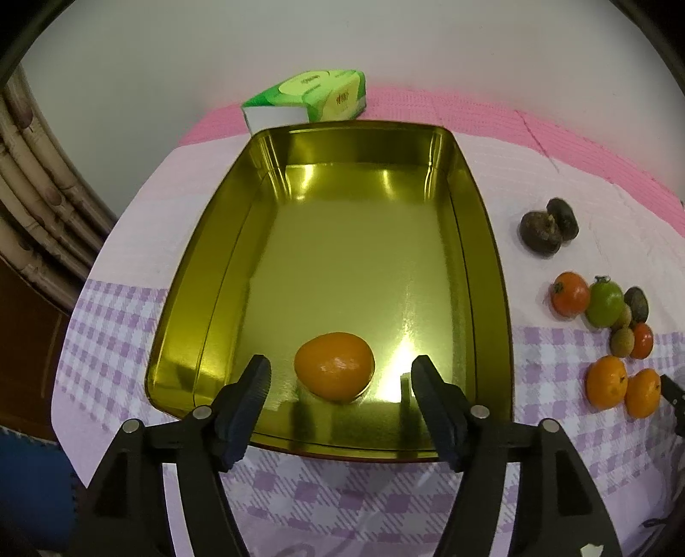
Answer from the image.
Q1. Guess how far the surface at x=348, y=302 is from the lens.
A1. 16.8 cm

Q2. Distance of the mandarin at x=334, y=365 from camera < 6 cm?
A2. no

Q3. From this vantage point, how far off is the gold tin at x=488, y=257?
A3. 12.6 cm

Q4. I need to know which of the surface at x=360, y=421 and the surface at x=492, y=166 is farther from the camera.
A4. the surface at x=492, y=166

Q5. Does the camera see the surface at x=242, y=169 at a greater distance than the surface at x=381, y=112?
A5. no

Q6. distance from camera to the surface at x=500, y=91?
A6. 28.3 cm

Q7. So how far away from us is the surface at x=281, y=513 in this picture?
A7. 11.0 cm

